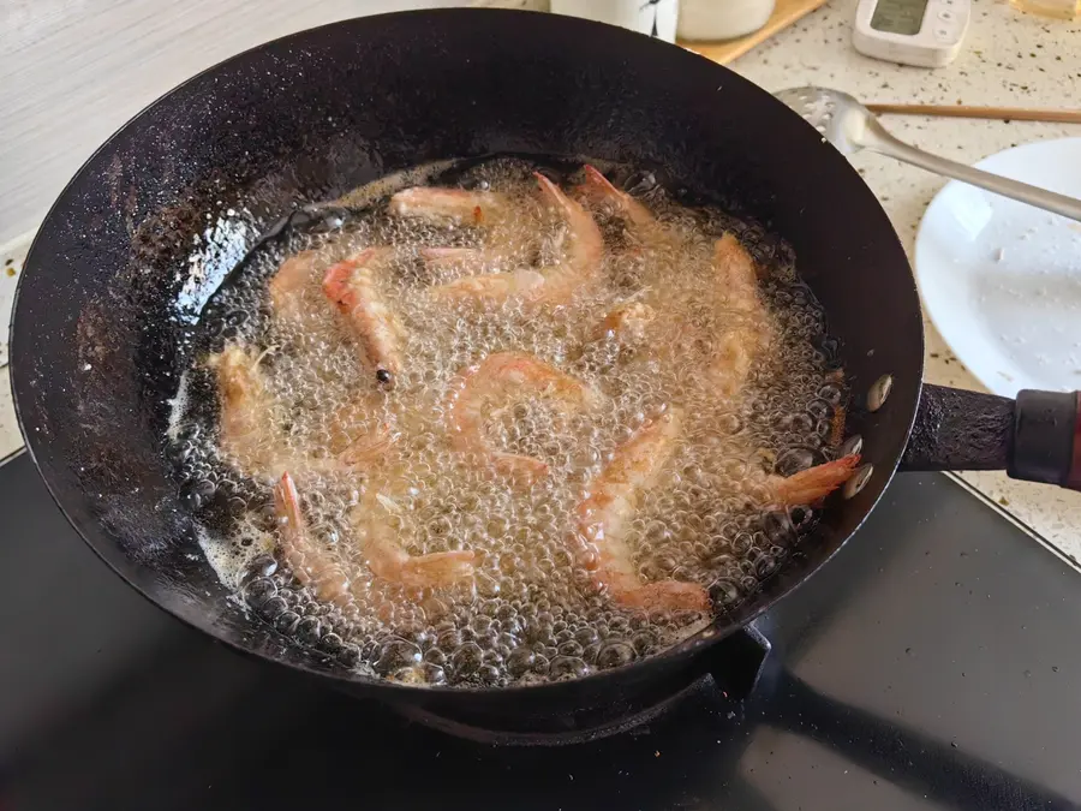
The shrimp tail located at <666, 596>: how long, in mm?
35 mm
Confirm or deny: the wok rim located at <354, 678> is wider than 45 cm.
no
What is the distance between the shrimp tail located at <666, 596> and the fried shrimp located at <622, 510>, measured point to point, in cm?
4.7 cm
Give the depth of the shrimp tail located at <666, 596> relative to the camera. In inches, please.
17.8 in
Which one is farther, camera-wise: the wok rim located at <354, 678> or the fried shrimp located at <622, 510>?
the fried shrimp
